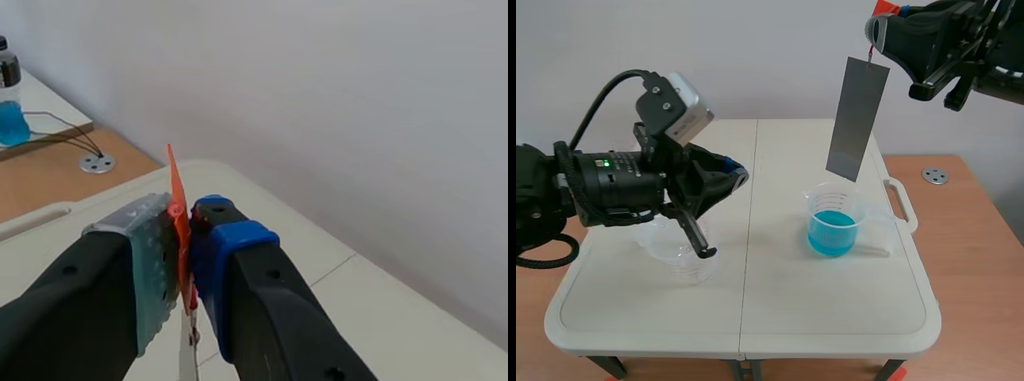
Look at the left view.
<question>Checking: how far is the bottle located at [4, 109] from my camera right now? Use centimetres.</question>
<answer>103.4 cm</answer>
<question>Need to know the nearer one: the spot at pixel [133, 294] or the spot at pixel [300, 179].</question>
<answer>the spot at pixel [133, 294]</answer>
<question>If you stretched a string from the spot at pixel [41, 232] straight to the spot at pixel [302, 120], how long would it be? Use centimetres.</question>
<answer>40.4 cm</answer>
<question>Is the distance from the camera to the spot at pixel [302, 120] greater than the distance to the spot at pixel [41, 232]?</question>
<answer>yes</answer>
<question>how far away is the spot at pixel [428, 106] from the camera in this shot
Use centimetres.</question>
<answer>62.1 cm</answer>
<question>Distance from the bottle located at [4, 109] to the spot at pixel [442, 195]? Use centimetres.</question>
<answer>86.6 cm</answer>
